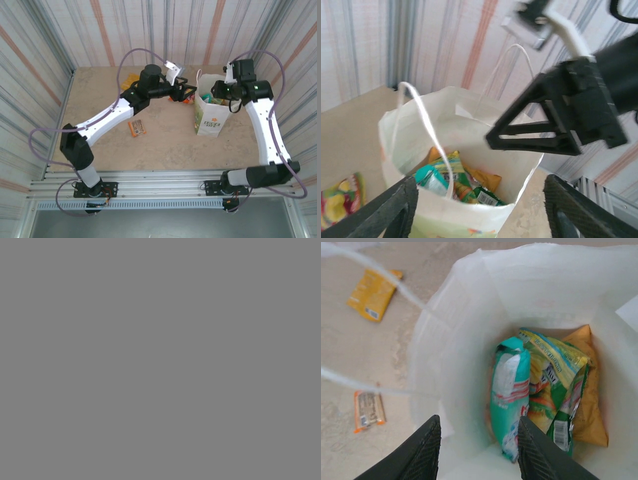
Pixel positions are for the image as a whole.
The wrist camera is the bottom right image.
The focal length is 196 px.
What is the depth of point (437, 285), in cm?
48.4
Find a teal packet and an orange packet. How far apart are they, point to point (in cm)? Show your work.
Teal packet: pixel (508, 390), depth ≈ 23.5 cm
Orange packet: pixel (590, 416), depth ≈ 23.9 cm
Offset in the image plane ≈ 10.7 cm
Depth offset = 23.9 - 23.5 = 0.4 cm
Distance = sqrt(offset in the image plane^2 + depth offset^2) = sqrt(10.7^2 + 0.4^2) = 10.7 cm
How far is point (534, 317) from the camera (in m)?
0.280
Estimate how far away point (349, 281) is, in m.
0.580
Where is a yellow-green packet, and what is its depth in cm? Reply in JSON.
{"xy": [549, 371], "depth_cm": 25.3}
